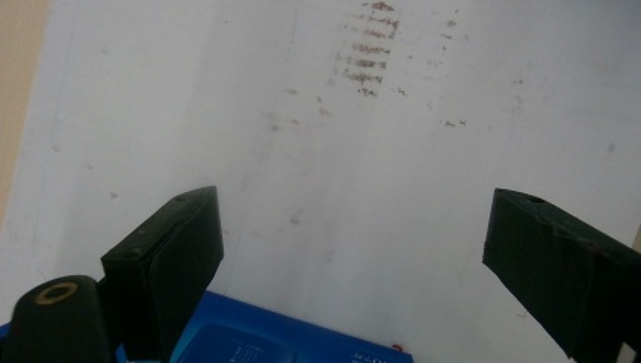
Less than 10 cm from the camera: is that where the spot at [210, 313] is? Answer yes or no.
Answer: no
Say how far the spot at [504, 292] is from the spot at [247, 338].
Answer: around 19.7 cm
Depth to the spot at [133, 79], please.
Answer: around 26.3 cm
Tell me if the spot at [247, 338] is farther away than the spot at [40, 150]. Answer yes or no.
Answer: no
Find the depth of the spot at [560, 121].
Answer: around 24.3 cm
